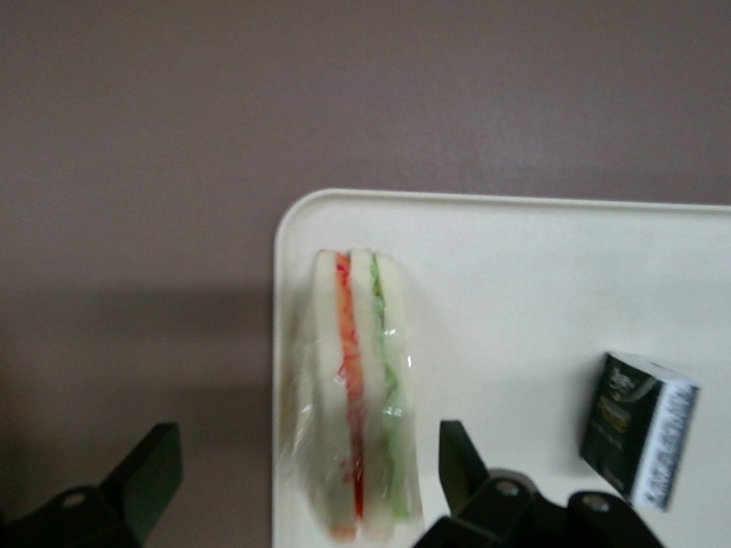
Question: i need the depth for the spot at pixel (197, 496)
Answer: approx. 0.287 metres

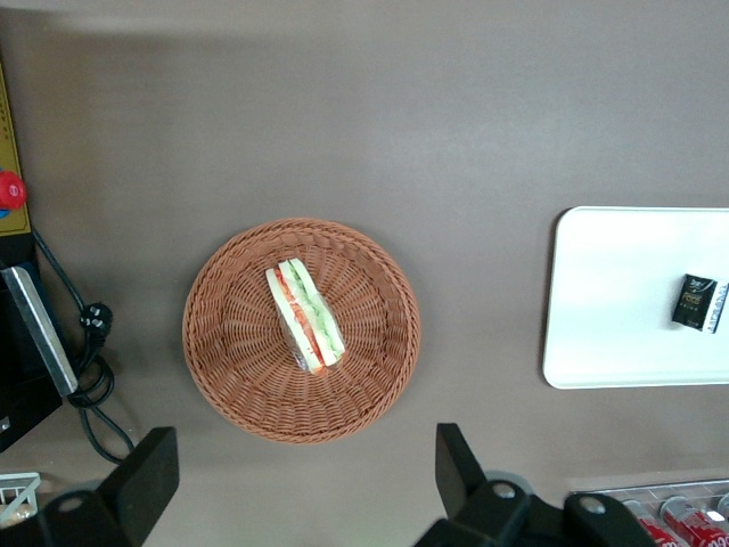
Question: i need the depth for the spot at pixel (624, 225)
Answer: approx. 0.609 metres

